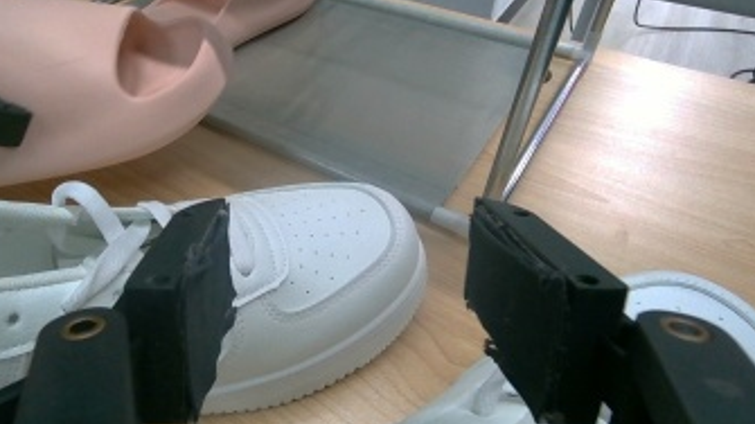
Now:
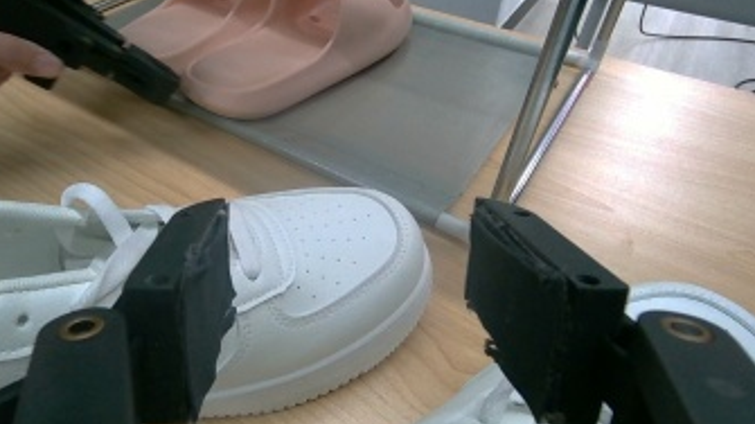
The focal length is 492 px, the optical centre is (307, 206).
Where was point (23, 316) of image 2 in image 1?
[14, 316]
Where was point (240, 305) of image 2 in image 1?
[236, 302]
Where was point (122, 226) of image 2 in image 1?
[114, 224]
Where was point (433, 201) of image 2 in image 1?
[428, 195]
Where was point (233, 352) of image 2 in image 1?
[227, 349]
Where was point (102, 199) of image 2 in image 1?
[93, 197]
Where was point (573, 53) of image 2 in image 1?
[566, 44]
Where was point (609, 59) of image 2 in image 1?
[603, 51]
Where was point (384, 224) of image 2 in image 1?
[378, 218]
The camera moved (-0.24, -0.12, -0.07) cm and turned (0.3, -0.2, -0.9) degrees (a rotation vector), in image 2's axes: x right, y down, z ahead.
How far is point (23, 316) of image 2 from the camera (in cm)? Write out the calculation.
Same point in image 1: (14, 316)
Lens distortion: small
Corrected for the turn = (14, 316) rotated by (-0.3, 0.2, 0.9) degrees = (14, 314)
Shift in x = 14 - 23 = -9 px, too small to triangulate
Estimated depth: about 14.7 cm
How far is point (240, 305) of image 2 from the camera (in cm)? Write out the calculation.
Same point in image 1: (236, 302)
Lens distortion: small
Corrected for the turn = (236, 302) rotated by (-0.3, 0.2, 0.9) degrees = (236, 304)
Shift in x = 236 - 240 = -4 px, too small to triangulate
Estimated depth: about 19.0 cm
